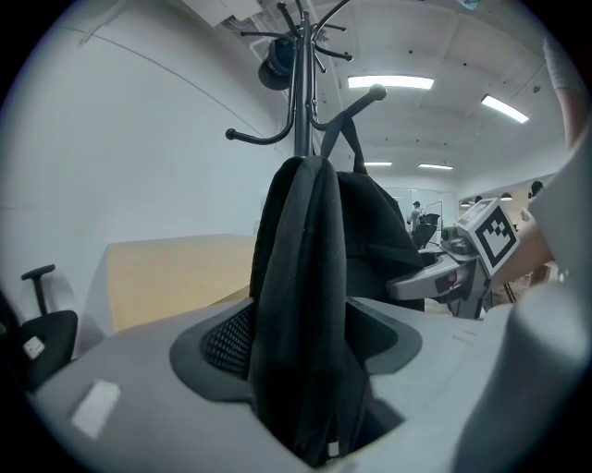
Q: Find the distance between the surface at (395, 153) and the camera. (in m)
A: 3.89 m
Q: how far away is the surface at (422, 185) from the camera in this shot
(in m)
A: 4.07 m
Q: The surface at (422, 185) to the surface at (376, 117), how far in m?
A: 3.25 m
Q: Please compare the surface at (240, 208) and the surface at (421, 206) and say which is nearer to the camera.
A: the surface at (240, 208)
